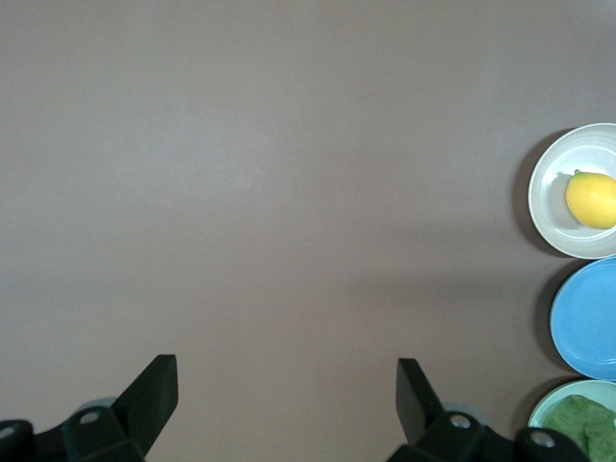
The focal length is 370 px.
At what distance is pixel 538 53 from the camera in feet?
1.789

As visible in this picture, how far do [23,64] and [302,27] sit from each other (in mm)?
429

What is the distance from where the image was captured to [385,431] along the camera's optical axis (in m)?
0.620

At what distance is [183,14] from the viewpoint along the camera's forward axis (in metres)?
0.552

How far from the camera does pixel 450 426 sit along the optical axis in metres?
0.102

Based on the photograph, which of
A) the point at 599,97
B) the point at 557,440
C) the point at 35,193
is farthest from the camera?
the point at 35,193

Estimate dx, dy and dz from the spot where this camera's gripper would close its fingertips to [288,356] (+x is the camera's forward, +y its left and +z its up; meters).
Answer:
(0.445, 0.027, -0.136)

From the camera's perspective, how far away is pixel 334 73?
1.825 feet

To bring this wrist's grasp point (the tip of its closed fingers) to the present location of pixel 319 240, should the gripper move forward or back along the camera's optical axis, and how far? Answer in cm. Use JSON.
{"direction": "forward", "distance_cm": 42.2}

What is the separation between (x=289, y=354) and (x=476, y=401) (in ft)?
1.048

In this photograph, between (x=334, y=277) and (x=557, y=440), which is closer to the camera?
(x=557, y=440)

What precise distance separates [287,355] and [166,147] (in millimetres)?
382

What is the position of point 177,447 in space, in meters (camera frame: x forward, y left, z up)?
(0.633, 0.229, -0.363)

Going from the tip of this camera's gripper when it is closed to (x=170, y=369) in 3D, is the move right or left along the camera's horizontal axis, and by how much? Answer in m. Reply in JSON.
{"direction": "left", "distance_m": 0.045}

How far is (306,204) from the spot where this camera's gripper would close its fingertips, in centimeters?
43.0

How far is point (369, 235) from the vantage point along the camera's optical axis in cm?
58.4

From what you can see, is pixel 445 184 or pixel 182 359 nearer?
pixel 445 184

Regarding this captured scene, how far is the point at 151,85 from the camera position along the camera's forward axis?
565 mm

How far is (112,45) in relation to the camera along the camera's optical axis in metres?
0.559

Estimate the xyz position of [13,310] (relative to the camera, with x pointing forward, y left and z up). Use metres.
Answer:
(0.613, 0.492, -0.125)

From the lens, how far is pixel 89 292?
0.606 meters

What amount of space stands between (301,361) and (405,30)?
536 millimetres

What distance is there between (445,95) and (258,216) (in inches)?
13.23

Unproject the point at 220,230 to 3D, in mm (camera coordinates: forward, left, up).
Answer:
(588, 142, 7)

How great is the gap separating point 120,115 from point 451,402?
702mm

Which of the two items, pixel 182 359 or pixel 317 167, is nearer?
pixel 317 167

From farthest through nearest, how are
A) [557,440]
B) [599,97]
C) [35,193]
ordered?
1. [35,193]
2. [599,97]
3. [557,440]
